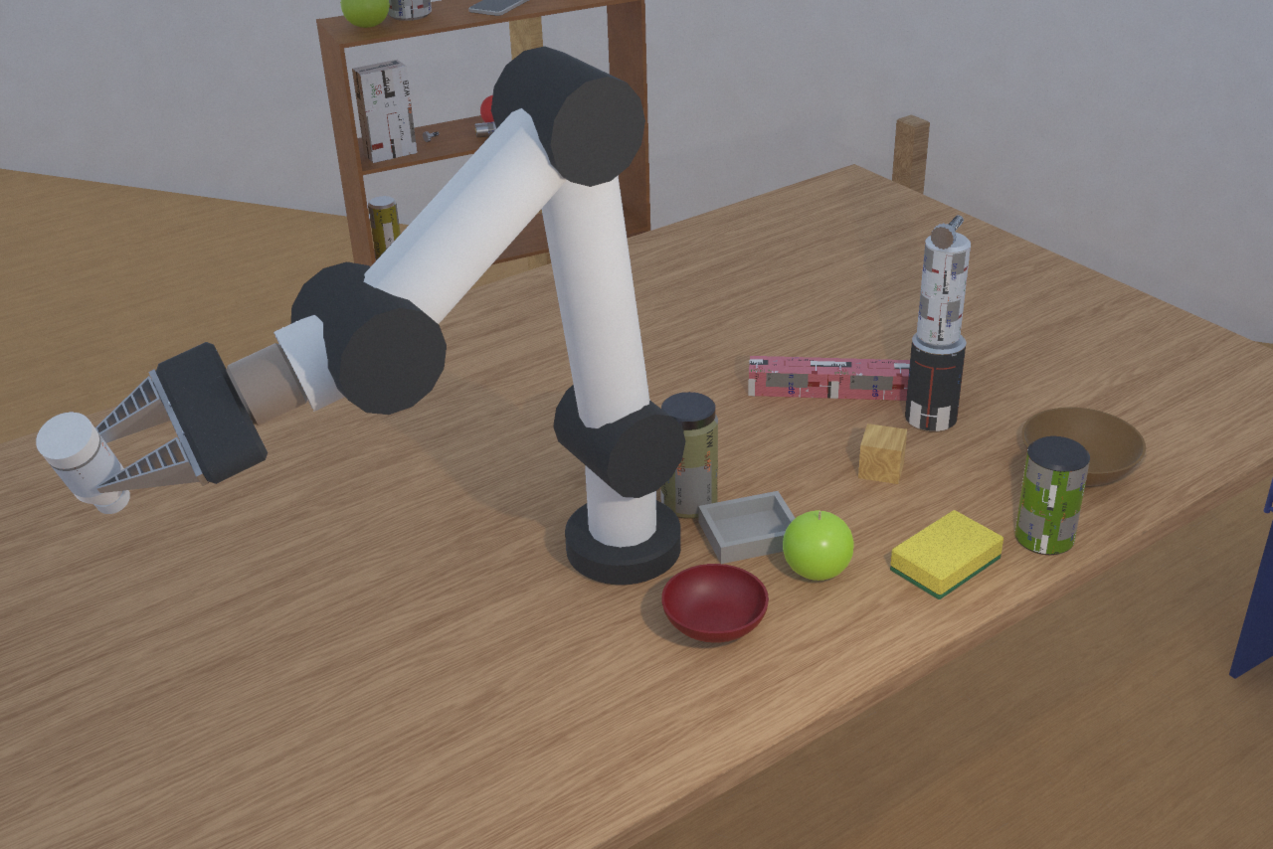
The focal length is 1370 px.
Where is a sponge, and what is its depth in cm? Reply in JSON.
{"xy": [946, 554], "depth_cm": 149.7}
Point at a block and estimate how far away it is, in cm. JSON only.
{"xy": [882, 453], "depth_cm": 164.2}
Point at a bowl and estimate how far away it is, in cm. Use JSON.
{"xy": [715, 601], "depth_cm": 148.1}
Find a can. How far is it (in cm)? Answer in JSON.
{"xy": [934, 385], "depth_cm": 170.8}
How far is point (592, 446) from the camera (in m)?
1.435
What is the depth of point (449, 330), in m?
2.011
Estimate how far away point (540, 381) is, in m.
1.884
